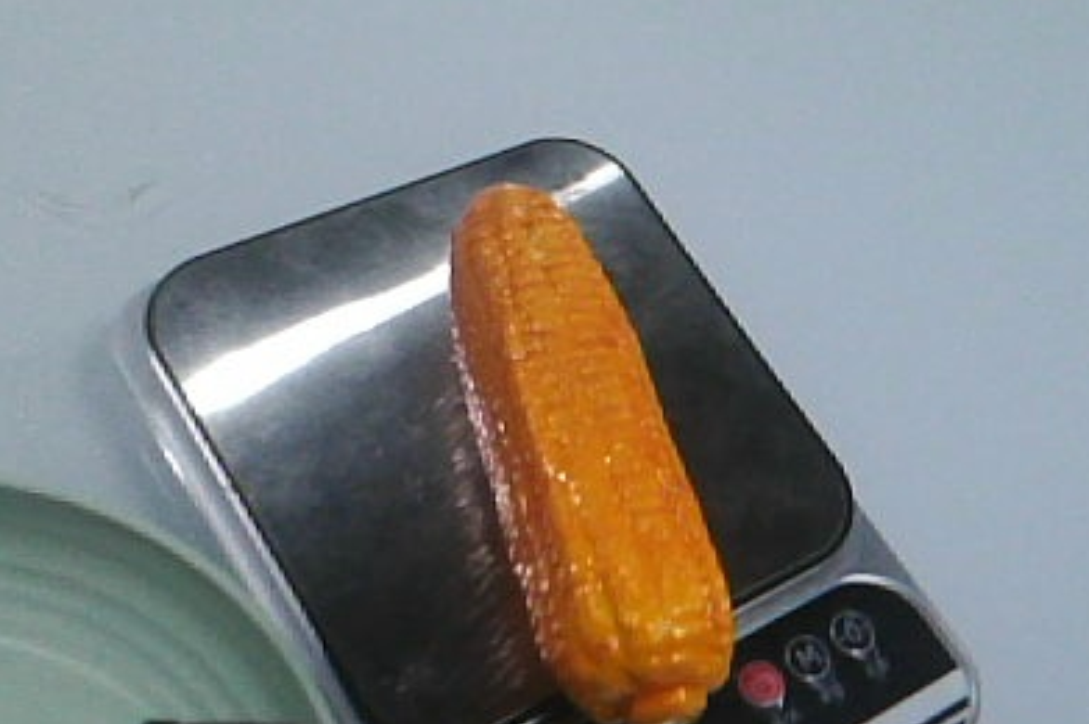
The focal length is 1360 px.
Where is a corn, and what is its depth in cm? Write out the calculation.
Position in the image: (608, 544)
Edge pixels: (494, 486), (665, 429)
Apparent size = √((665 - 494)² + (486 - 429)²) = 180 px
Physical size ≈ 4.0 cm
Depth = focal length · physical size / apparent size = 1360 · 4.0 / 180 = 30.2 cm
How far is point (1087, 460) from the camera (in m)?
0.409
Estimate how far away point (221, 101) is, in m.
0.404
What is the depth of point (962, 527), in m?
0.389
